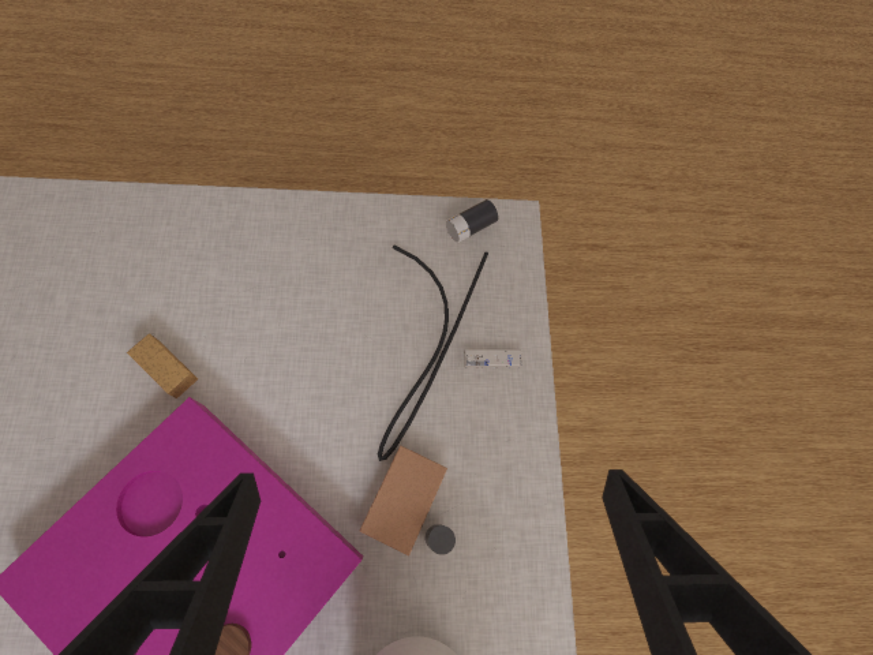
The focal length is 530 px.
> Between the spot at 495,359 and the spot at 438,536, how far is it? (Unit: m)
0.171 m
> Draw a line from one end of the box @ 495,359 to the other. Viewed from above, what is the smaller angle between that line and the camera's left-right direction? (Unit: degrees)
1°
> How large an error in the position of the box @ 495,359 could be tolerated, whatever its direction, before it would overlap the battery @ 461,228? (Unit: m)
0.115 m
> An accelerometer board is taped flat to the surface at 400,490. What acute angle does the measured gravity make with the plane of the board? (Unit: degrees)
90°
